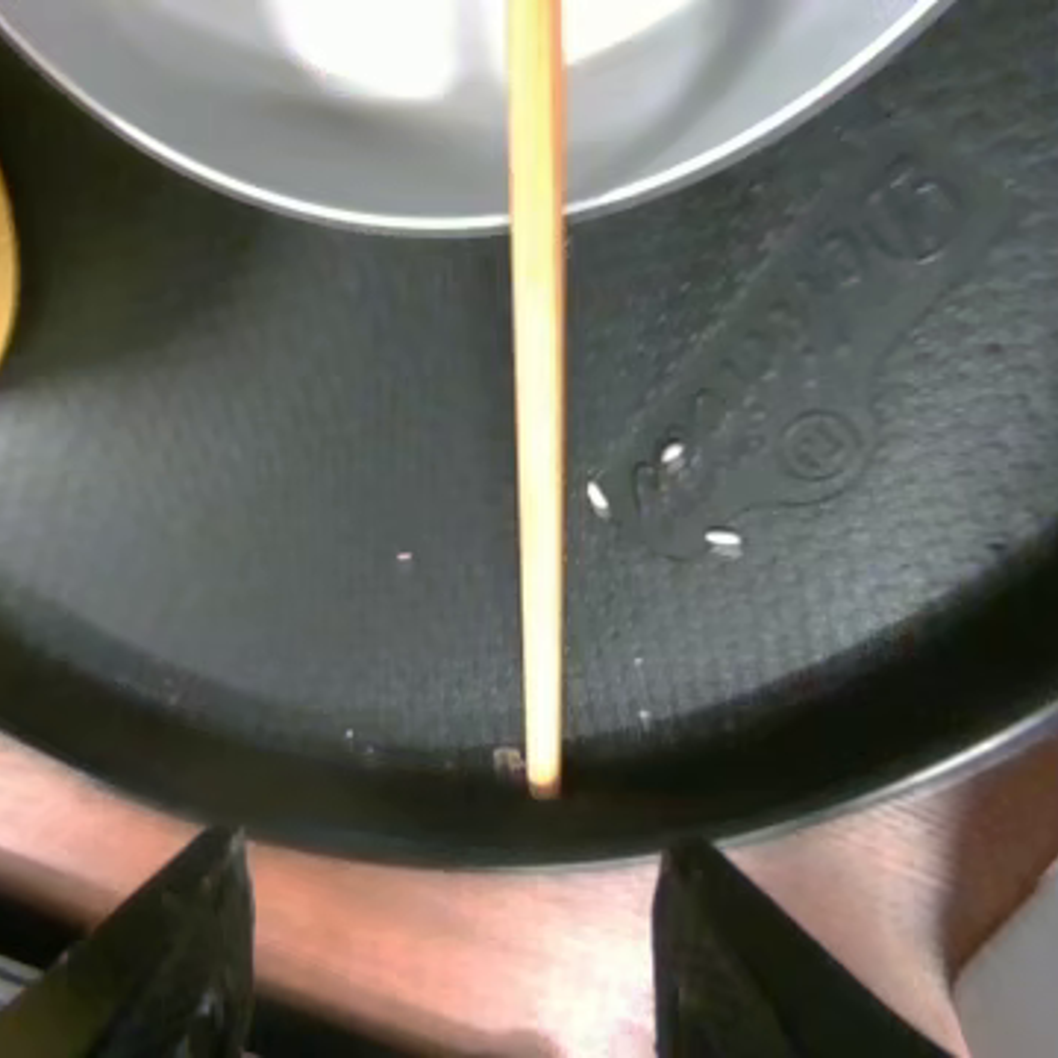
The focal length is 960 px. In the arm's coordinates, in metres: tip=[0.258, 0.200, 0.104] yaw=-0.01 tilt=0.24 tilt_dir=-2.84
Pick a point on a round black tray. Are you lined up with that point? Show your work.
Round black tray: pixel (977, 368)
Where the gripper would land: (558, 458)
Gap right in the picture ~ 0.070 m
Gap up in the picture ~ 0.022 m
Picture right, in the arm's axes = (cos(yaw), sin(yaw)) = (cos(-0.01), sin(-0.01)) = (1.000, -0.010)
Picture up, in the arm's axes = (-sin(yaw), cos(yaw)) = (0.010, 1.000)
Move = gap right * picture right + gap up * picture up = 0.070 * (1.000, -0.010) + 0.022 * (0.010, 1.000) = (0.070, 0.021) m
New position = tip + move = (0.258, 0.200) + (0.070, 0.021) = (0.328, 0.221) m
Length of the move = sqrt(0.070**2 + 0.021**2) = 0.073 m
Lined up (within 0.02 m)? 0.073 >= 0.02, so no
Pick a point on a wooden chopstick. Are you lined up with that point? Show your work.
Wooden chopstick: pixel (539, 119)
Where the gripper would land: (558, 458)
Gap right in the picture ~ -0.005 m
Gap up in the picture ~ 0.061 m
Picture right, in the arm's axes = (cos(yaw), sin(yaw)) = (cos(-0.01), sin(-0.01)) = (1.000, -0.010)
Picture up, in the arm's axes = (-sin(yaw), cos(yaw)) = (0.010, 1.000)
Move = gap right * picture right + gap up * picture up = -0.005 * (1.000, -0.010) + 0.061 * (0.010, 1.000) = (-0.004, 0.061) m
New position = tip + move = (0.258, 0.200) + (-0.004, 0.061) = (0.254, 0.261) m
Length of the move = sqrt((-0.004)**2 + 0.061**2) = 0.061 m
Lined up (within 0.02 m)? 0.061 >= 0.02, so no
